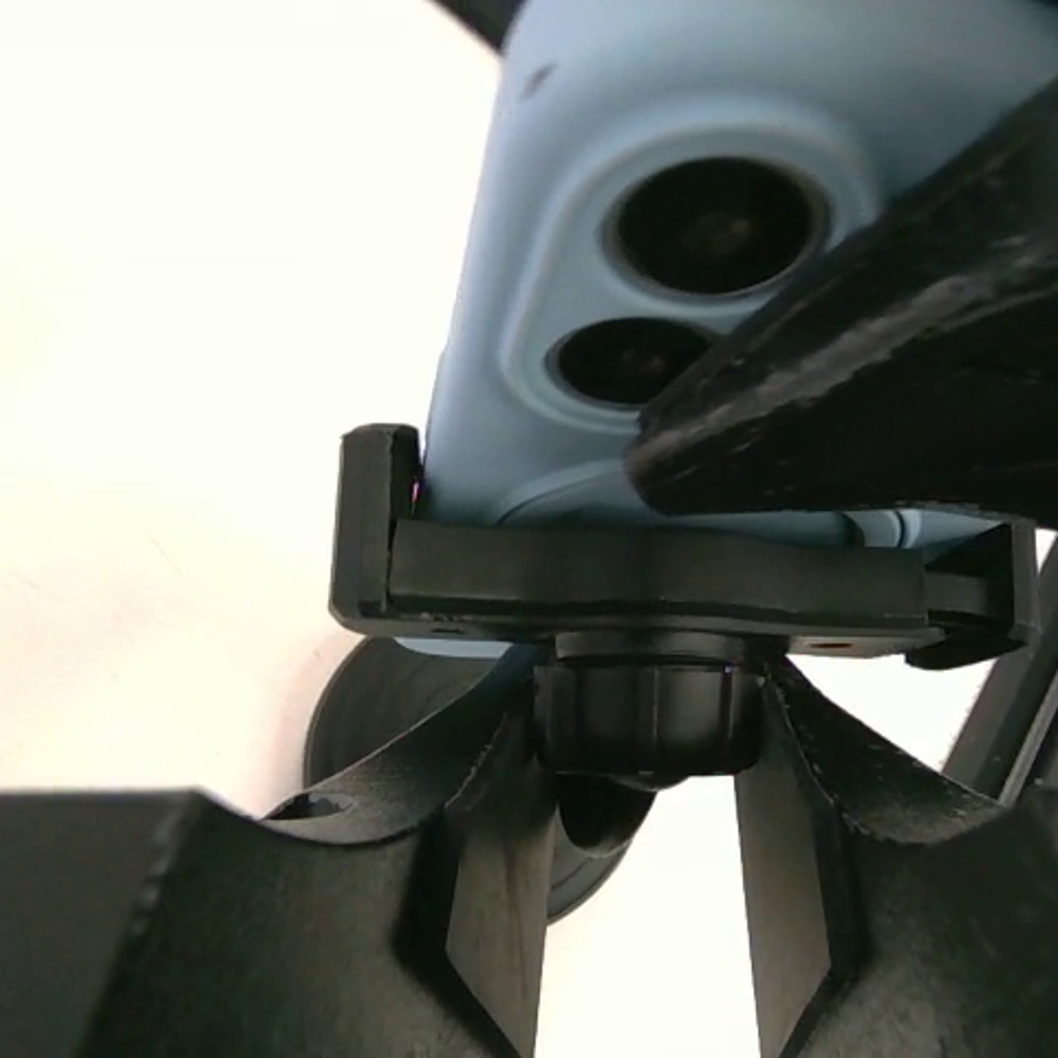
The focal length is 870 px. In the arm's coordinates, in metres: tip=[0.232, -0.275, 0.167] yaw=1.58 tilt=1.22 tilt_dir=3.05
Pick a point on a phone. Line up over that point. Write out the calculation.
Phone: at (609, 331)
Where the gripper would land: (647, 642)
Offset right in the image ≈ -0.024 m
Offset up in the image ≈ 0.010 m
Image right, in the arm's axes = (cos(yaw), sin(yaw)) = (cos(1.58), sin(1.58)) = (-0.009, 1.000)
Image up, in the arm's axes = (-sin(yaw), cos(yaw)) = (-1.000, -0.009)
Move = offset right × image right + offset up × image up = -0.024 × (-0.009, 1.000) + 0.010 × (-1.000, -0.009) = (-0.010, -0.024) m
New position = tip + move = (0.232, -0.275) + (-0.010, -0.024) = (0.222, -0.299) m
Distance to move = √((-0.010)² + (-0.024)²) = 0.026 m
Lined up already (within 0.02 m)? 0.026 ≥ 0.02, so no
